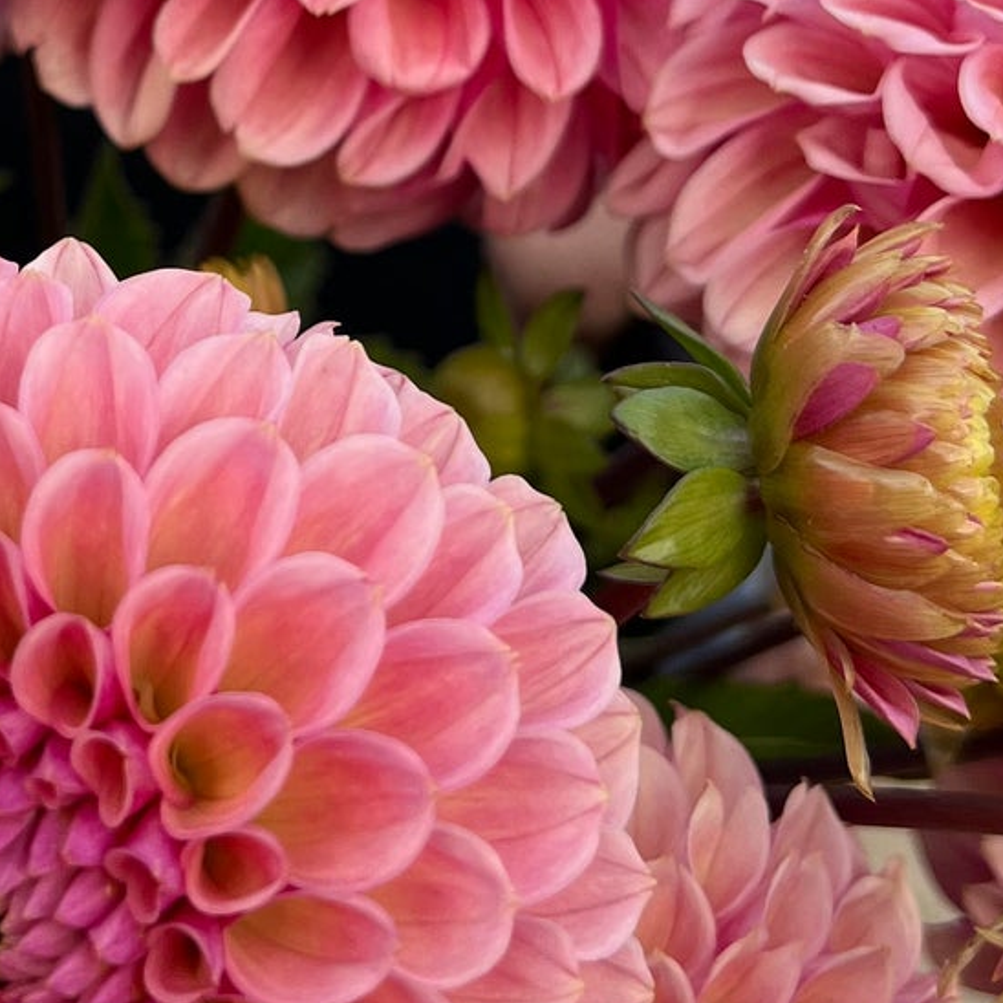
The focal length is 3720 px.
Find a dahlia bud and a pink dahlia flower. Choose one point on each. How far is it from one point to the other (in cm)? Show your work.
Dahlia bud: pixel (848, 471), depth: about 36.4 cm
Pink dahlia flower: pixel (121, 837), depth: about 34.7 cm
Offset in the image plane: about 7.8 cm
Depth offset = 36.4 - 34.7 = 1.7 cm
Total distance = sqrt(offset in the image plane^2 + depth offset^2) = sqrt(7.8^2 + 1.7^2) = 8.0 cm
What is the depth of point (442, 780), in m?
0.35
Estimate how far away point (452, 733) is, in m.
0.35
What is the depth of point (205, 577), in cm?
34.5
